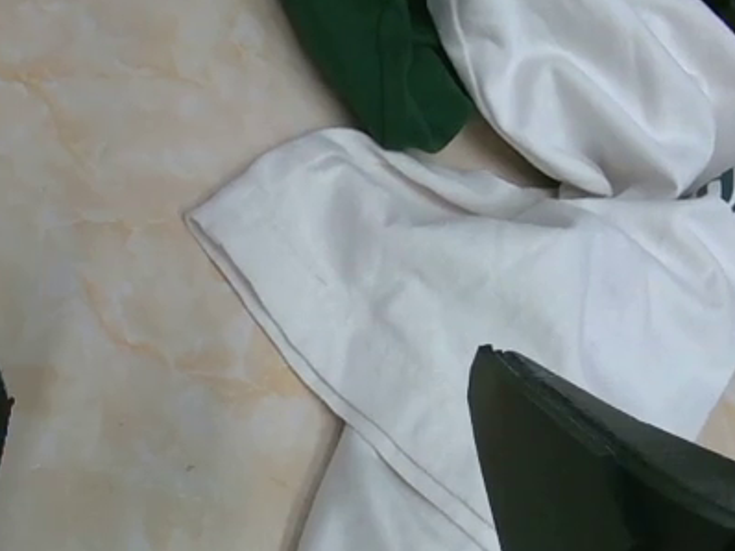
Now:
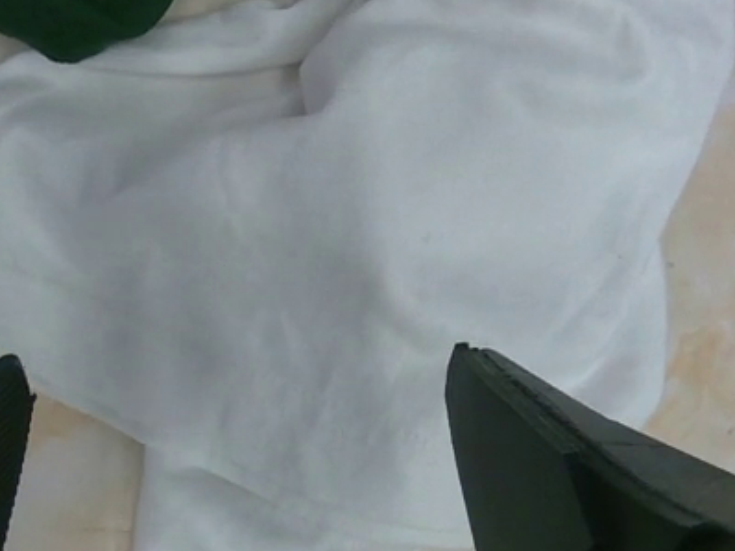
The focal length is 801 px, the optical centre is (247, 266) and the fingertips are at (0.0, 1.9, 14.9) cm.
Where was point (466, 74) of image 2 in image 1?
[632, 256]
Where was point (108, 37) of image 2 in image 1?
[418, 143]
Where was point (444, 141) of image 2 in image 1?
[613, 289]
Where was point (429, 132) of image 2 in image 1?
[607, 279]
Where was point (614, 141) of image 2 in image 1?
[690, 348]
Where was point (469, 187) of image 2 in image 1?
[622, 325]
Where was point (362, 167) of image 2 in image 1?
[571, 279]
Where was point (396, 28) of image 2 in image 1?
[593, 214]
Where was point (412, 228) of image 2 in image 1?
[589, 333]
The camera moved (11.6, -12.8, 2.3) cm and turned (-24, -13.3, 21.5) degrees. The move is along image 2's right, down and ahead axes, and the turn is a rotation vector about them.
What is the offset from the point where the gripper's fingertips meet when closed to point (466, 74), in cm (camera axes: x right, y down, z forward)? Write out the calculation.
Match in image 1: (632, 256)
Lens distortion: small
With the camera's turn undone = (632, 256) rotated by (24, 13.3, -21.5) degrees = (864, -373)
Disparity in y = -373 - 74 = -447 px
Pixels from centre = -373 - 266 = -639 px
Depth = (focal length · move down - pixels from centre · move ahead) / disparity = (801 · (-12.8) - (-639) · 2.3) / (-447) = (-10252.8 - (-1469.7)) / (-447) = -8783.1 / (-447) = 19.6 cm
Right of the camera = (x - centre x) · depth / focal length = (466 - 247) · 19.6 / 801 = 5.4 cm
Down from the camera = (y - centre y) · depth / focal length = (74 - 266) · 19.6 / 801 = -4.7 cm
Offset = (right, down, depth) - fingertips = (5.4, -4.7, 19.6) - (0.0, 1.9, 14.9) = (5.4, -6.6, 4.7) cm
Between the fingers? no
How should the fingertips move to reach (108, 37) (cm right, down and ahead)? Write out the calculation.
Match in image 1: (418, 143)
Lens distortion: small
With the camera's turn undone = (418, 143) rotated by (24, 13.3, -21.5) degrees = (531, -389)
Disparity in y = -389 - 37 = -426 px
Pixels from centre = -389 - 266 = -655 px
Depth = (focal length · move down - pixels from centre · move ahead) / disparity = (801 · (-12.8) - (-655) · 2.3) / (-426) = (-10252.8 - (-1506.5)) / (-426) = -8746.3 / (-426) = 20.5 cm
Right of the camera = (x - centre x) · depth / focal length = (108 - 247) · 20.5 / 801 = -3.6 cm
Down from the camera = (y - centre y) · depth / focal length = (37 - 266) · 20.5 / 801 = -5.9 cm
Offset = (right, down, depth) - fingertips = (-3.6, -5.9, 20.5) - (0.0, 1.9, 14.9) = (-3.6, -7.8, 5.6) cm
Between the fingers? no
